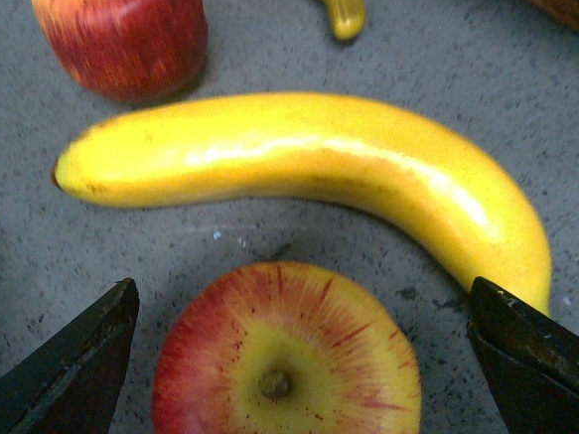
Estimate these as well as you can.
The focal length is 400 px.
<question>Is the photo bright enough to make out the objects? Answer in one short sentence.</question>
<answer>Yes, the light is good enough to see the objects clearly, with some shiny highlights on them.</answer>
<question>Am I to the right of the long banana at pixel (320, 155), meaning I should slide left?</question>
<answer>no</answer>
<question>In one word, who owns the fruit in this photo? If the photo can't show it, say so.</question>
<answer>Unknown</answer>
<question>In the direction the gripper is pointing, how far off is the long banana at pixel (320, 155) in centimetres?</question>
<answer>5.0</answer>
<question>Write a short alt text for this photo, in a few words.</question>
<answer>Banana and apples on a speckled grey surface</answer>
